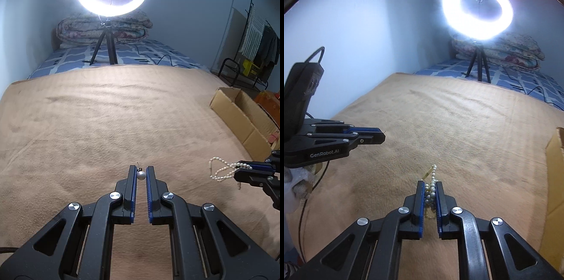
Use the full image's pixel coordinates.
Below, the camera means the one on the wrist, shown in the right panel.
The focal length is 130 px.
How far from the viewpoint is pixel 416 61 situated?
72.0 cm

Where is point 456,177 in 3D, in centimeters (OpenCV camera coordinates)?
(5.0, 5.6, 19.3)

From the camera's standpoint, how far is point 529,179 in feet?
0.53

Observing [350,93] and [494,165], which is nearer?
[494,165]

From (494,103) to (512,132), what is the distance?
128 mm

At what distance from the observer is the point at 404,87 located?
1.600 ft

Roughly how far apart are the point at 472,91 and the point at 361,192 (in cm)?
41.7

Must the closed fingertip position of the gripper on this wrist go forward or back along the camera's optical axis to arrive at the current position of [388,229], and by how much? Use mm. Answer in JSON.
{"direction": "back", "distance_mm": 72}

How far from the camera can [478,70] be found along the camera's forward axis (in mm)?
443

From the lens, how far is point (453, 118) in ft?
1.00

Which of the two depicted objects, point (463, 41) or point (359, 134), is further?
point (463, 41)

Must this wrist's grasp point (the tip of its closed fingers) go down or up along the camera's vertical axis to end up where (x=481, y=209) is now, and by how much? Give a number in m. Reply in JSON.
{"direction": "down", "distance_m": 0.047}

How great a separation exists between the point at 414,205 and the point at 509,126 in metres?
0.28

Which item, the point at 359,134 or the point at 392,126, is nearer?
the point at 359,134

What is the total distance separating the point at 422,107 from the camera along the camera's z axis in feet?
1.17

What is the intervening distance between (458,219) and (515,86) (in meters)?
0.65

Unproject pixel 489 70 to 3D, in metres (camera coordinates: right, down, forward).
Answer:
(0.391, -0.431, 0.658)

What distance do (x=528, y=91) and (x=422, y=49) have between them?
656 millimetres

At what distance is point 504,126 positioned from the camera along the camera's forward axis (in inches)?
10.34

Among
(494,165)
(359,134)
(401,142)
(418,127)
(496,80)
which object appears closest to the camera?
(359,134)

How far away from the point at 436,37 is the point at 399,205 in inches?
40.75

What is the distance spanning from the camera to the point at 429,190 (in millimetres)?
110

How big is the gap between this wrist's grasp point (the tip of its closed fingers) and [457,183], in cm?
7.8

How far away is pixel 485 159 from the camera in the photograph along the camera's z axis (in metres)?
0.21

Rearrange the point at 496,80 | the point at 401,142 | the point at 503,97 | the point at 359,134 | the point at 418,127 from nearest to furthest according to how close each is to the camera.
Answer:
1. the point at 359,134
2. the point at 401,142
3. the point at 418,127
4. the point at 503,97
5. the point at 496,80

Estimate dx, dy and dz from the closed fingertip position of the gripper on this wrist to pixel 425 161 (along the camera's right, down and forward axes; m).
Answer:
(-0.001, -0.009, 0.096)

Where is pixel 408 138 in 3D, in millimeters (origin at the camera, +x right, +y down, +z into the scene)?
(-32, -3, 273)
